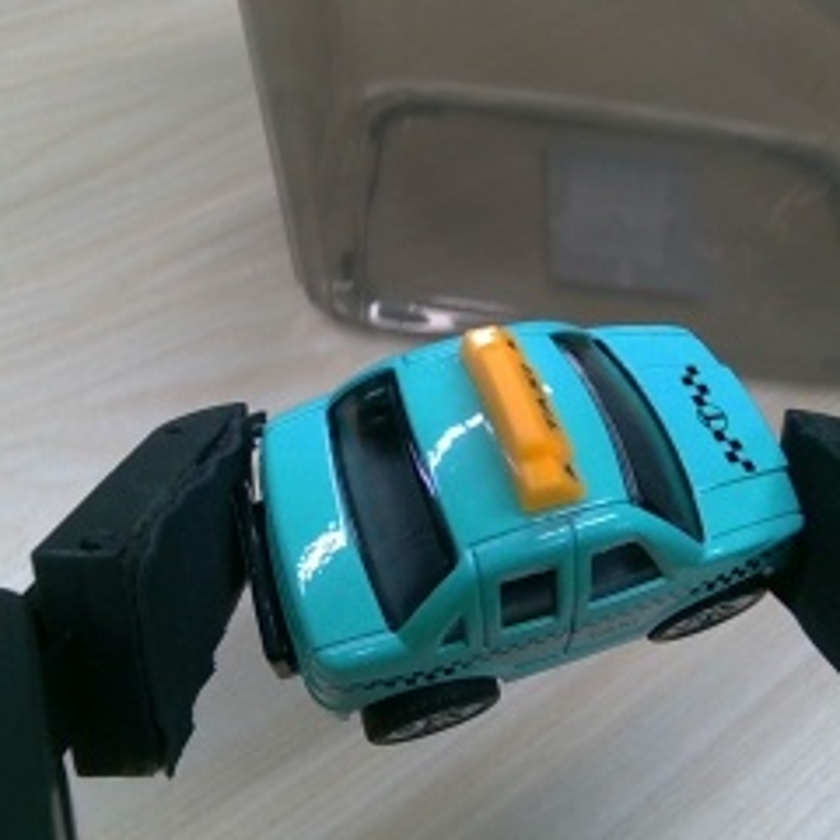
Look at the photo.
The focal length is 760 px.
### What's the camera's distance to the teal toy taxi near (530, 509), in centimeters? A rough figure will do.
8 cm.

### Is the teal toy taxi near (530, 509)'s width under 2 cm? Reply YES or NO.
NO.

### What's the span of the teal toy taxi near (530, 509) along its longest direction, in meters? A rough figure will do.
0.06 m.

